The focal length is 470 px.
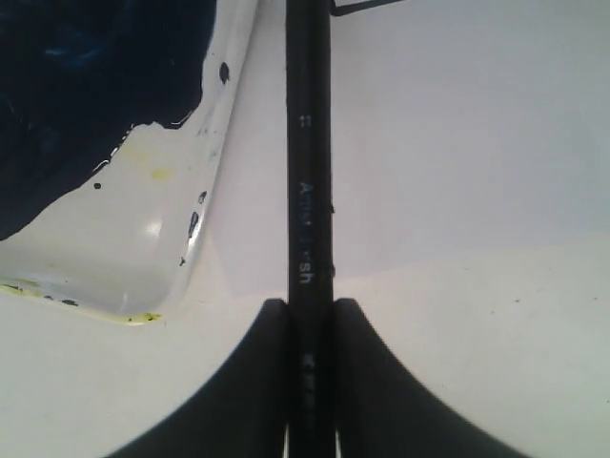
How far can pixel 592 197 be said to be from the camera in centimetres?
20.9

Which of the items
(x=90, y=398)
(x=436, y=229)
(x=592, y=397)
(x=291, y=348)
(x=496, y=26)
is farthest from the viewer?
(x=90, y=398)

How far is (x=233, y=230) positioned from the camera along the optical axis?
22.6cm

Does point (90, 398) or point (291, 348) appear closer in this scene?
point (291, 348)

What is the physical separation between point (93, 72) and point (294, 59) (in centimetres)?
13.9

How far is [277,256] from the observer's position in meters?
0.228

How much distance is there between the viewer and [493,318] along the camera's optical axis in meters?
0.230

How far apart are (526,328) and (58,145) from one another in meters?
0.237

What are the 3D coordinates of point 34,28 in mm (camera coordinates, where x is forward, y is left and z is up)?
(200, 114, 76)

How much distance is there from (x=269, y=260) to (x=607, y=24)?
17.4cm

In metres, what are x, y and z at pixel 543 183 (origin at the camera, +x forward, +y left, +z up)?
(0.208, -0.106, 0.011)

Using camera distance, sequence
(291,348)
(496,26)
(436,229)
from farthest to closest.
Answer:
1. (436,229)
2. (496,26)
3. (291,348)

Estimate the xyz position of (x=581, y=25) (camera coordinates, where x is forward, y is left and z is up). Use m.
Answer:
(0.189, -0.111, 0.073)

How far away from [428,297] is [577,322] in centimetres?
7.1

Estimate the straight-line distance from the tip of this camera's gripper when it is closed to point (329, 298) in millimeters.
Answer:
18

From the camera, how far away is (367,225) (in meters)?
0.220

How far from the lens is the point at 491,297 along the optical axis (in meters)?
0.227

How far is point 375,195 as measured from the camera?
0.216 metres

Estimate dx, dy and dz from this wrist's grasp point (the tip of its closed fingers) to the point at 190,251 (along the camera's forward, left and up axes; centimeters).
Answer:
(10.1, 5.5, 1.1)

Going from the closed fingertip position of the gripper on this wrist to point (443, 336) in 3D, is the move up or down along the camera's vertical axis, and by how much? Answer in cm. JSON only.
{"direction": "down", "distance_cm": 3.2}

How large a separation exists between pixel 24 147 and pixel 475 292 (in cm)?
22.1

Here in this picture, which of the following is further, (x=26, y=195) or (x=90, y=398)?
(x=90, y=398)

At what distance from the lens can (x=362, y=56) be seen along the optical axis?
199 millimetres

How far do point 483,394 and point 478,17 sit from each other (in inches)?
7.15

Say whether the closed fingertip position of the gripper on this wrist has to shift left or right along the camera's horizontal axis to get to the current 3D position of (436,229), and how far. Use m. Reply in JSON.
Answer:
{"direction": "right", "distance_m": 0.060}

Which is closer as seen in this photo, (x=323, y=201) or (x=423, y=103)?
(x=323, y=201)

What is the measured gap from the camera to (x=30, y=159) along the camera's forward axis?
8.58 inches
